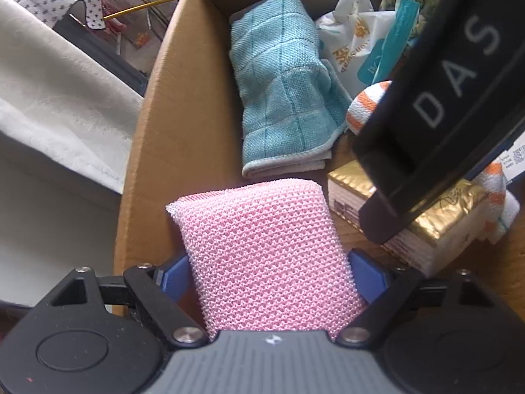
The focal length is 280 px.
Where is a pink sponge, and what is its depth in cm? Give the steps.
Location: (266, 254)
Endpoints: (197, 293), (342, 245)
Span in pixels = sqrt((342 - 197)**2 + (293 - 245)**2) = 153 px
Actual span ~ 7.0 cm
Distance from the camera = focal length * actual span / span in pixels = 280 * 7.0 / 153 = 12.8 cm
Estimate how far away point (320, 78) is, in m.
0.19
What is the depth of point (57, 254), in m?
0.41
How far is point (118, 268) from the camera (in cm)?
12.1
